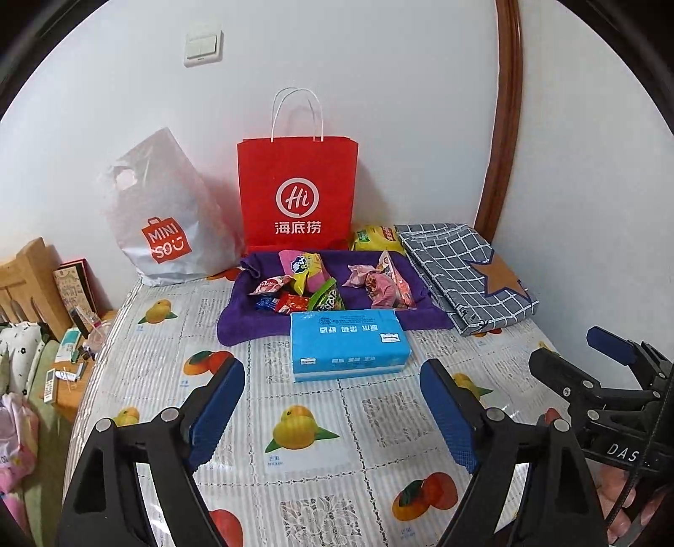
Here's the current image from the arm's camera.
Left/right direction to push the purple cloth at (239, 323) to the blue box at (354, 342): right.
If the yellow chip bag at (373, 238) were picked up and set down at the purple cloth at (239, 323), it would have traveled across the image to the left.
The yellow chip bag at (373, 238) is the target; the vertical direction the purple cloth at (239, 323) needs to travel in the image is up.
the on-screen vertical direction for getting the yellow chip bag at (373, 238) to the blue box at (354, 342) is down
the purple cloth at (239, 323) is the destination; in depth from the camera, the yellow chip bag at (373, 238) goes closer
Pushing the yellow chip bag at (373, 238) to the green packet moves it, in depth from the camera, closer
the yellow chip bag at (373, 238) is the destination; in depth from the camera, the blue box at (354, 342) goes farther
